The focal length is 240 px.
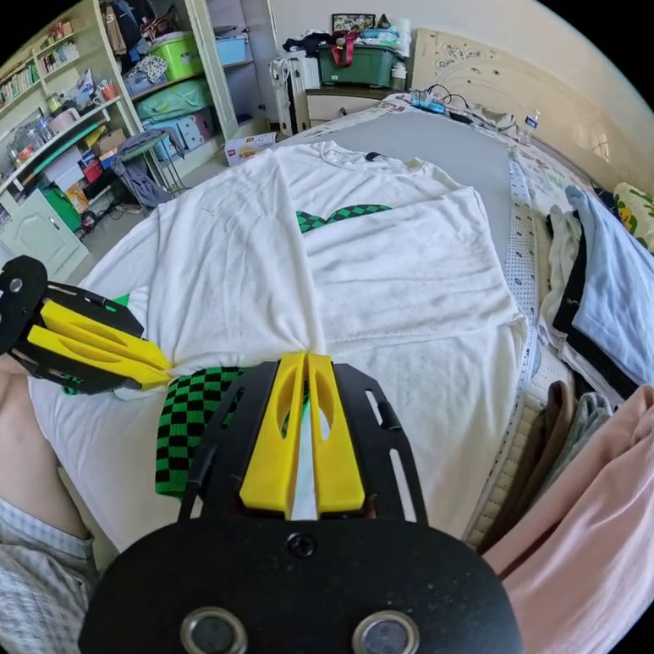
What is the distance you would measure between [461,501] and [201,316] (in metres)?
0.38

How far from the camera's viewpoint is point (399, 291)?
31.4 cm

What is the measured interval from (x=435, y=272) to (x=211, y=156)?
3.19 m

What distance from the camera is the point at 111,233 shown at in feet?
5.70

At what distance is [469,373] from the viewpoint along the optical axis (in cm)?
26.0

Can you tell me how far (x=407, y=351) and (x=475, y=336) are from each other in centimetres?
10.5

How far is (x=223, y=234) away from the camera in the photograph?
396mm

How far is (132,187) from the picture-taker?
149.6 cm

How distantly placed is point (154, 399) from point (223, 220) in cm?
35.9

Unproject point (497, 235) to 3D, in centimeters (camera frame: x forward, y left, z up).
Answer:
(41.3, -35.3, 19.9)

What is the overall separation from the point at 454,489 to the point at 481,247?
37.9 centimetres

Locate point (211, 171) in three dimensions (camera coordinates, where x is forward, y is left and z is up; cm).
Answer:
(209.7, 118.3, 171.4)

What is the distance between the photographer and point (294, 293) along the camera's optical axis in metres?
0.30

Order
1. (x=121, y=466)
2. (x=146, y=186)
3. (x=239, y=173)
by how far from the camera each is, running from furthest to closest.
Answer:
(x=146, y=186), (x=239, y=173), (x=121, y=466)

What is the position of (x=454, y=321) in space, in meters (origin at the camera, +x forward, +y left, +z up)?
(0.289, -0.167, 0.012)

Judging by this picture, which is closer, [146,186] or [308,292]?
[308,292]

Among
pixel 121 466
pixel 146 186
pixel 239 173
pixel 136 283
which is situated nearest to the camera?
pixel 121 466

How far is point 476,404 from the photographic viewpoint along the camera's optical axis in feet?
0.79

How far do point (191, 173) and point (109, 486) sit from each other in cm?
304.2

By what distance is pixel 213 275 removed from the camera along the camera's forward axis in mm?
328

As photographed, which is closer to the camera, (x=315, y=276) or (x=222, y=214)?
(x=315, y=276)

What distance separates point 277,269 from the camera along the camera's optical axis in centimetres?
32.3

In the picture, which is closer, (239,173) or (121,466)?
(121,466)
